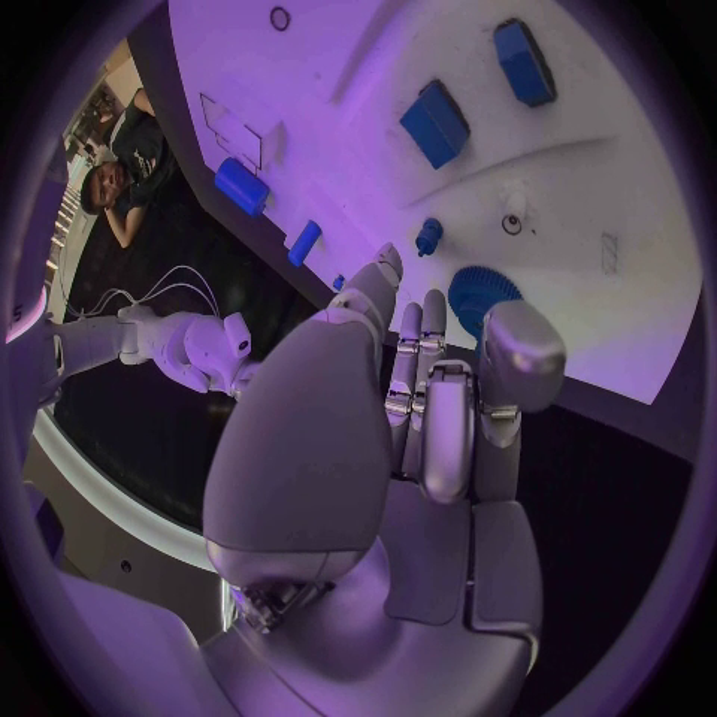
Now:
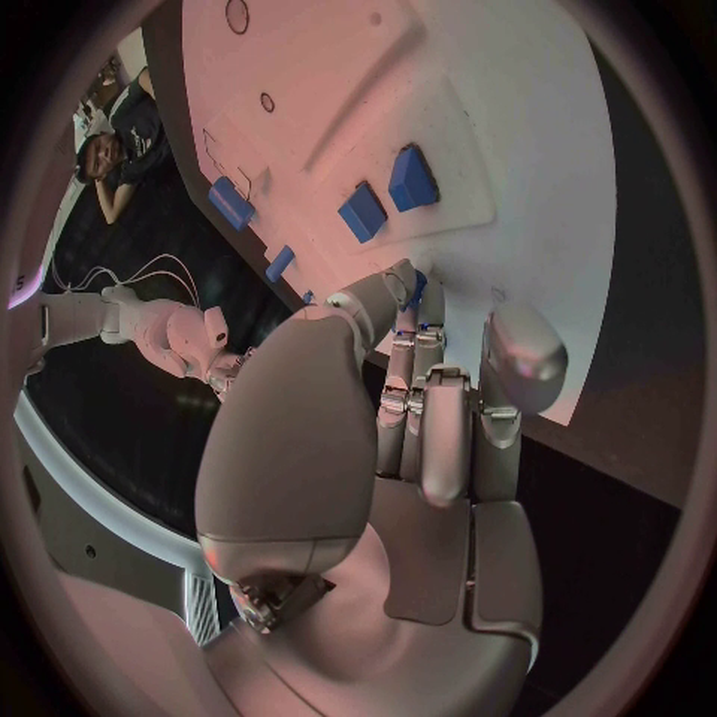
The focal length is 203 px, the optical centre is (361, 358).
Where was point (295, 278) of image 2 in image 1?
[321, 262]
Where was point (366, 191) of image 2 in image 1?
[438, 96]
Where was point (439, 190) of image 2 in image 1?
[555, 85]
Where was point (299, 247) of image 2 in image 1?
[326, 219]
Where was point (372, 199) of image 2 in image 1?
[447, 106]
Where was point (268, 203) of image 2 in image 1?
[284, 173]
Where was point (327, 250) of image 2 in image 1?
[365, 214]
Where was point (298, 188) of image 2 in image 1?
[323, 135]
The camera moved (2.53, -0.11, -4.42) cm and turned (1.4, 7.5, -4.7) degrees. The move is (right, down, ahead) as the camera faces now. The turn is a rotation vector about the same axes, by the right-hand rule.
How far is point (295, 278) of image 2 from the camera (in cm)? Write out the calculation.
Same point in image 1: (321, 262)
Lens distortion: too large to triangulate
Depth by eye ≈ 29.6 cm
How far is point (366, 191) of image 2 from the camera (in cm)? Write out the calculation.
Same point in image 1: (438, 96)
Lens distortion: too large to triangulate
Depth by eye ≈ 9.6 cm
